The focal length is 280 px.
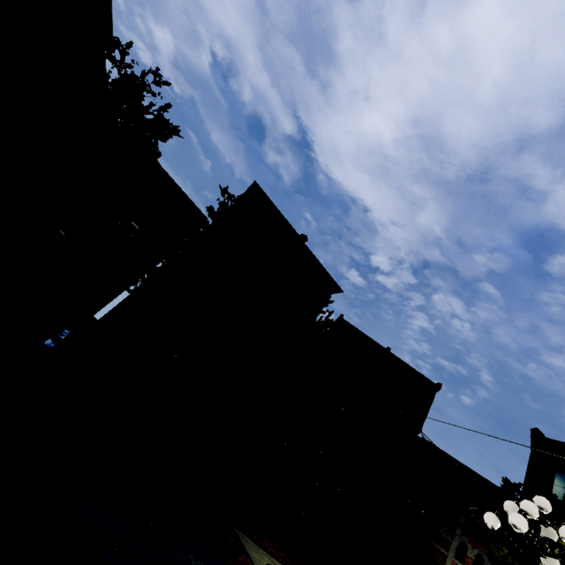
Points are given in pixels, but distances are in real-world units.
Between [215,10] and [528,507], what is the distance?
11250 centimetres

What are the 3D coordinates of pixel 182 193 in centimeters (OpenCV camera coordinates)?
(-671, -594, 1891)

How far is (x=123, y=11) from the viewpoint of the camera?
7381 centimetres

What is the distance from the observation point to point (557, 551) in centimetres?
1472

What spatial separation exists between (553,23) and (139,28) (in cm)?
11408

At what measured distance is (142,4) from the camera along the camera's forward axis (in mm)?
74875

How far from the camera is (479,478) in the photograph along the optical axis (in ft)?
67.3

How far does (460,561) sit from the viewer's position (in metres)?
18.1

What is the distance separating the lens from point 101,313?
78062 millimetres

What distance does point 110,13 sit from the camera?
19.2m

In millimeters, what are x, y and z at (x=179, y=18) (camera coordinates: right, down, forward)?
(-28511, -73051, 78312)

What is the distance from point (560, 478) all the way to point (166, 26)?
115m

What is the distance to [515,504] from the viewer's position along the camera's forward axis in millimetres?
5102

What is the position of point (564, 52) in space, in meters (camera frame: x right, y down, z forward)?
(79.44, -64.77, 79.56)

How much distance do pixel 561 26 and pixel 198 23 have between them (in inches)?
3981

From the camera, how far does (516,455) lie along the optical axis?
3127 inches
